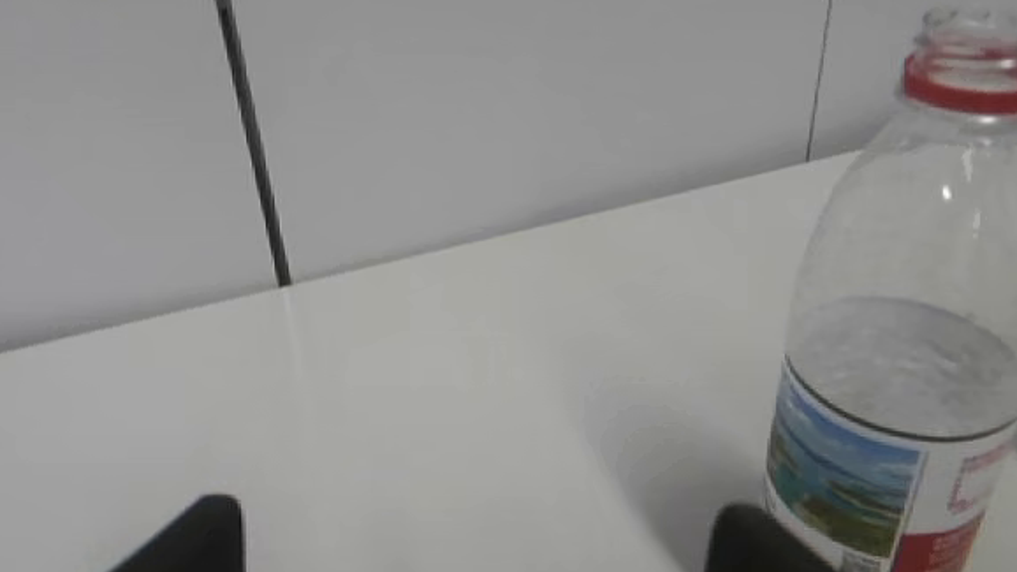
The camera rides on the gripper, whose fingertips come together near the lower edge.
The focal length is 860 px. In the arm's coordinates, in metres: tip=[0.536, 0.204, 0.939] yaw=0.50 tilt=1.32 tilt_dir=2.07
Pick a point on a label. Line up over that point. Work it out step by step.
Label: pixel (885, 506)
Going straight down, the gripper lands: below the picture
Offset right in the picture ≈ 0.112 m
Offset up in the picture ≈ 0.089 m
Picture right, in the arm's axes = (cos(yaw), sin(yaw)) = (cos(0.50), sin(0.50)) = (0.878, 0.479)
Picture up, in the arm's axes = (-sin(yaw), cos(yaw)) = (-0.479, 0.878)
Move = offset right · picture right + offset up · picture up = 0.112 · (0.878, 0.479) + 0.089 · (-0.479, 0.878) = (0.056, 0.132) m
Goal = tip + move = (0.536, 0.204) + (0.056, 0.132) = (0.592, 0.336) m
Length of the move = √(0.056² + 0.132²) = 0.143 m
Lined up before moving (within 0.02 m)? 0.143 ≥ 0.02, so no
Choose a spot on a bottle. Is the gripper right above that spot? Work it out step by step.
Bottle: pixel (901, 400)
Going straight down, the gripper lands: below the picture
Offset right in the picture ≈ 0.110 m
Offset up in the picture ≈ 0.095 m
Picture right, in the arm's axes = (cos(yaw), sin(yaw)) = (cos(0.50), sin(0.50)) = (0.878, 0.479)
Picture up, in the arm's axes = (-sin(yaw), cos(yaw)) = (-0.479, 0.878)
Move = offset right · picture right + offset up · picture up = 0.110 · (0.878, 0.479) + 0.095 · (-0.479, 0.878) = (0.051, 0.136) m
Goal = tip + move = (0.536, 0.204) + (0.051, 0.136) = (0.587, 0.340) m
Length of the move = √(0.051² + 0.136²) = 0.145 m
Lined up (within 0.02 m)? 0.145 ≥ 0.02, so no
